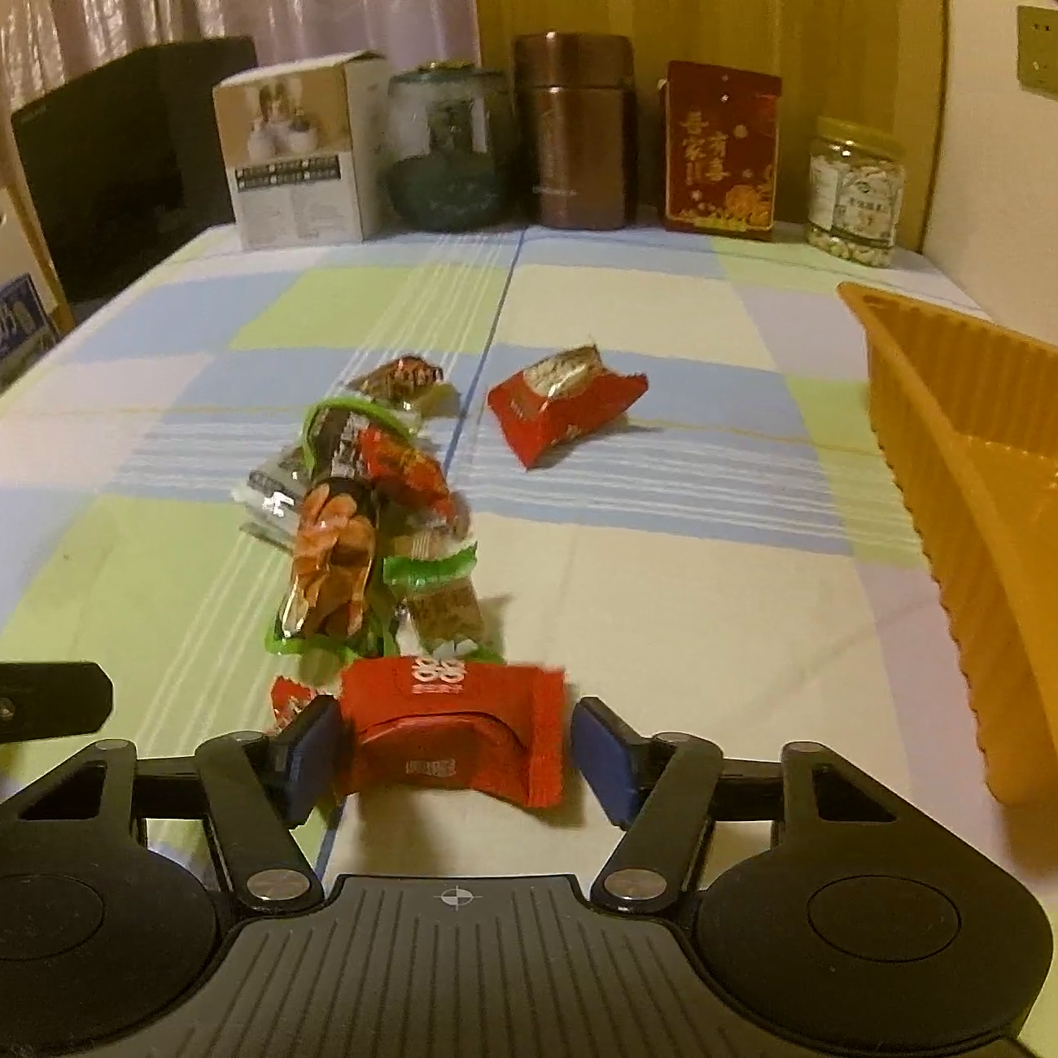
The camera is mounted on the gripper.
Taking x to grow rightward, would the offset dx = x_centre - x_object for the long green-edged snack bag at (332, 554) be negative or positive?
Positive
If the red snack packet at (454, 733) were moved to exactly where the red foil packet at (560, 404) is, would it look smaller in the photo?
Yes
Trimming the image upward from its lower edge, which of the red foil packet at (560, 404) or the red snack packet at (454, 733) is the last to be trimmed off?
The red foil packet
